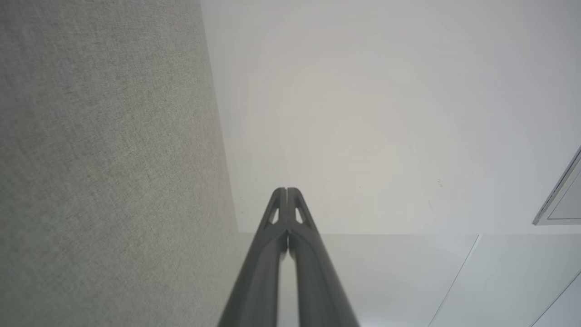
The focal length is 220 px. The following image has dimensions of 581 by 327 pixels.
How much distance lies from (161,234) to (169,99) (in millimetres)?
139

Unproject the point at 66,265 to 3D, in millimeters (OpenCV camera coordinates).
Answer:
(-137, 68, 129)

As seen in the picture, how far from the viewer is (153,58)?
0.210 meters

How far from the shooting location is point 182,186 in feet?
0.849

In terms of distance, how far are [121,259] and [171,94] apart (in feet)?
0.533

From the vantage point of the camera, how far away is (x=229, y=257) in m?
0.452

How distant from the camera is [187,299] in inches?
10.71

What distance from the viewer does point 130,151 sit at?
0.179 m

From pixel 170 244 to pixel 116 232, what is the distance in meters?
0.080

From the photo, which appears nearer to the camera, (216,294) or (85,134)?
(85,134)

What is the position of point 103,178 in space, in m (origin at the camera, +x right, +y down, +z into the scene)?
(-0.131, 0.016, 0.154)

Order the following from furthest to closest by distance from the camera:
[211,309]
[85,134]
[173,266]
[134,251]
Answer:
[211,309] > [173,266] > [134,251] > [85,134]

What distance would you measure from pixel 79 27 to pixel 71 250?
141mm

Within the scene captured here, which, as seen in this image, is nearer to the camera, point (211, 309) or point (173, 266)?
point (173, 266)

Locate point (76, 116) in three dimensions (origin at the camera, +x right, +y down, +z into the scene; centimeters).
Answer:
(-13.3, -2.5, 13.4)

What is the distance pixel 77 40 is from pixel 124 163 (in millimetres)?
88

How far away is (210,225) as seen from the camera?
345 millimetres

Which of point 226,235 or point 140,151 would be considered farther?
point 226,235

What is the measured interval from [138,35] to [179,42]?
0.253 ft

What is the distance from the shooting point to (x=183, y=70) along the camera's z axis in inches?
10.50

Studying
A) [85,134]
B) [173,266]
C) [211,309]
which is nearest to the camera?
[85,134]

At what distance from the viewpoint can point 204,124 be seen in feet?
1.072

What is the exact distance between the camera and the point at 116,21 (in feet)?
0.539
